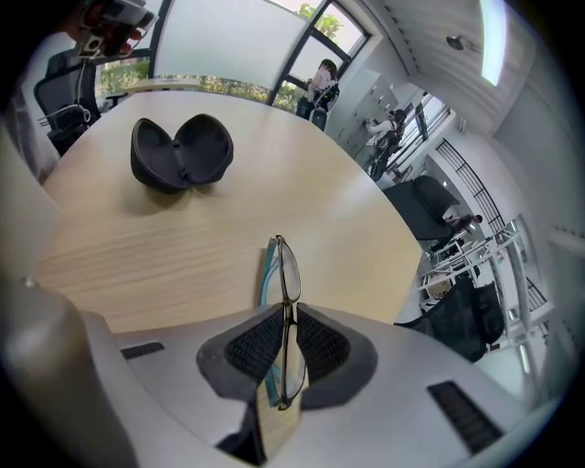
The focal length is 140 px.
**Question:** What depth would a depth sensor at the camera report for the surface at (288, 179) in metres?
**Answer:** 0.252 m

**Question:** Which one is more distant from the lens: the surface at (234, 168) or the surface at (191, 190)?
**Answer:** the surface at (234, 168)

**Question:** farther from camera: the surface at (317, 206) or the surface at (303, 270)?
**Answer:** the surface at (317, 206)

**Question:** Which one's nearer, the surface at (180, 303) or the surface at (327, 176)?
**Answer:** the surface at (180, 303)

